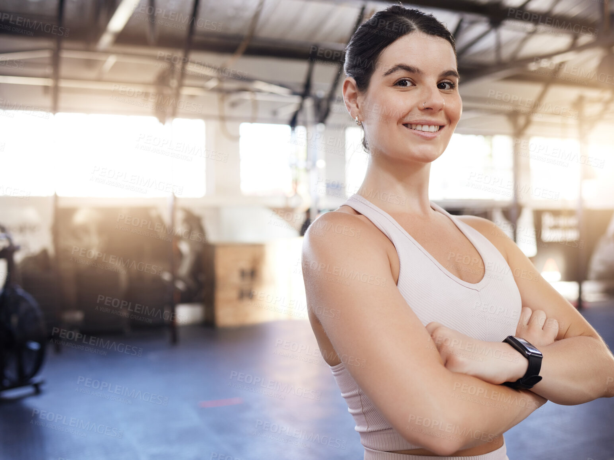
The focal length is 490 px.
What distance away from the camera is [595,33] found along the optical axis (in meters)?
6.63

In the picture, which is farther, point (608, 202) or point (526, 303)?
point (608, 202)

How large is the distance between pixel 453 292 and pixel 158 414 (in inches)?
139

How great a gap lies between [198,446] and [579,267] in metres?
7.03

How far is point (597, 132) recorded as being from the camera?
11021 millimetres

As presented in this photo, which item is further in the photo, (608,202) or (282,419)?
(608,202)

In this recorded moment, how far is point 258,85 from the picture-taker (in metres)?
6.65

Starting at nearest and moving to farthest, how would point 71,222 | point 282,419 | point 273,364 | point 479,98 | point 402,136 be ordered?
point 402,136 → point 282,419 → point 273,364 → point 71,222 → point 479,98

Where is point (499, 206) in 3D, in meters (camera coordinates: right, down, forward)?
(3.93, -0.47, 9.93)

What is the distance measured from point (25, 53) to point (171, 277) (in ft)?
10.5

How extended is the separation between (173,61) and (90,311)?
11.6 feet

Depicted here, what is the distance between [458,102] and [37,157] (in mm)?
7300

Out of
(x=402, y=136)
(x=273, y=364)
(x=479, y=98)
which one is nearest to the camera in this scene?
(x=402, y=136)

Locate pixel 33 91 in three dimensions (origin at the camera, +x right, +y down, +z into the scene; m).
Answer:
(-3.88, -1.98, 7.05)

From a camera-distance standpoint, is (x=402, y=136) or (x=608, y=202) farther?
(x=608, y=202)

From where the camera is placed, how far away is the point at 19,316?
4423 mm

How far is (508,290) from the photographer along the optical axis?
1.10 m

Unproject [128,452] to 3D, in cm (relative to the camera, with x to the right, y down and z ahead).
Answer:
(-117, 147, 326)

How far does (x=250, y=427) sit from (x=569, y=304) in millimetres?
2891

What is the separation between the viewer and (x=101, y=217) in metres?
7.36

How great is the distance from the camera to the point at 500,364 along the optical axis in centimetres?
94

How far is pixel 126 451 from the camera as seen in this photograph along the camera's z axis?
3265mm

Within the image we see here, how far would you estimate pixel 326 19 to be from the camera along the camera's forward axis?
7277mm
